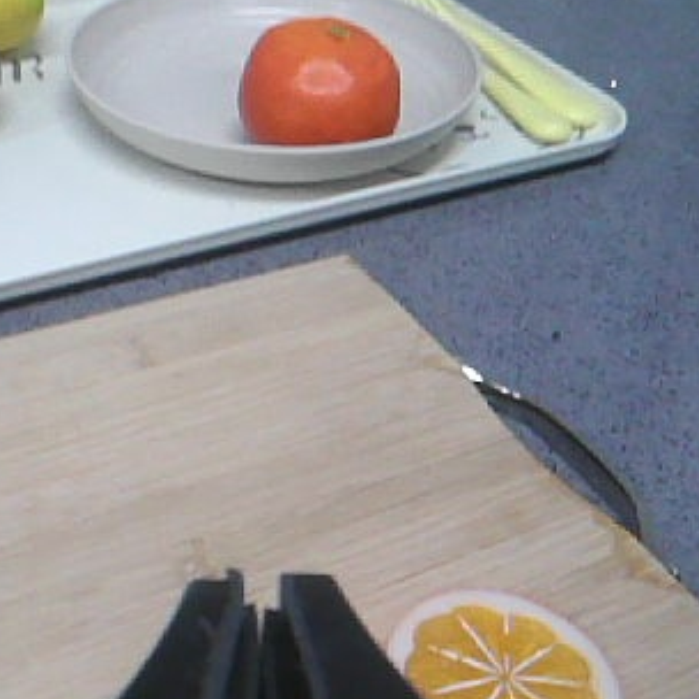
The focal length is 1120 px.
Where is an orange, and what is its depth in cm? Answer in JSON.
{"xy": [320, 83], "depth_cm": 46.6}
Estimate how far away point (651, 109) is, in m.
0.586
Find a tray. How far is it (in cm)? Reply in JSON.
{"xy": [35, 205], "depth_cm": 47.7}
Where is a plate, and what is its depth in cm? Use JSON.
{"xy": [157, 60], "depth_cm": 59.3}
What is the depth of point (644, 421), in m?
0.391
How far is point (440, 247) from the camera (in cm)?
47.3
